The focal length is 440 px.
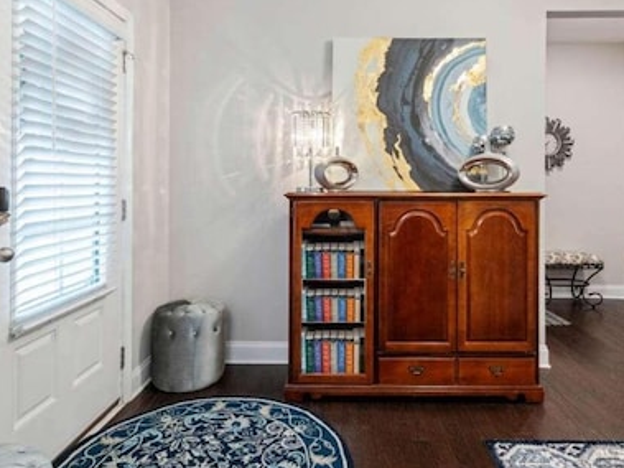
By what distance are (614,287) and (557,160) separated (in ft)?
5.11

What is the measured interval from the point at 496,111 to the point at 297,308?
1.91 m

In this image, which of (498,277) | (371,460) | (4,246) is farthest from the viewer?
(498,277)

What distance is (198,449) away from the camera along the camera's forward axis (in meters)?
2.23

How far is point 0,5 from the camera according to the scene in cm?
160

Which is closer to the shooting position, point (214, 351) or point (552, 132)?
point (214, 351)

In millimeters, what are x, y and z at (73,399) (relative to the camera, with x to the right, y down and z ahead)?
(-1115, 764, 2252)

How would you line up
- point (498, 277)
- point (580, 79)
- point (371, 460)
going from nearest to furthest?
point (371, 460) → point (498, 277) → point (580, 79)

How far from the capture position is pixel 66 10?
1962 mm

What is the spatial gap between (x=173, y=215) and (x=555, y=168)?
4067mm

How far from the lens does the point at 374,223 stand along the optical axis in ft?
8.52

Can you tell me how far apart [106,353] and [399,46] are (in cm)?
261

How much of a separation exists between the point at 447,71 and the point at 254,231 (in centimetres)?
177

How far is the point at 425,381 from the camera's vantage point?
265 centimetres

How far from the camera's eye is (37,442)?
2000 mm

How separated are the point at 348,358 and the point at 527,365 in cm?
106

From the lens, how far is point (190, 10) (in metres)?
3.06

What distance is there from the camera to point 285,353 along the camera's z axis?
328cm

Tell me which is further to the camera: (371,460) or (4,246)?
(371,460)

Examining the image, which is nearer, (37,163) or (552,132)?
(37,163)

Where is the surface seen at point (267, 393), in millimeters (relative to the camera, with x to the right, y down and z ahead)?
(-256, 954, 2831)

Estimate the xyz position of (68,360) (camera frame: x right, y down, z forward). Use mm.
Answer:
(-1117, 566, 2192)

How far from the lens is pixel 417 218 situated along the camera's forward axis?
258cm
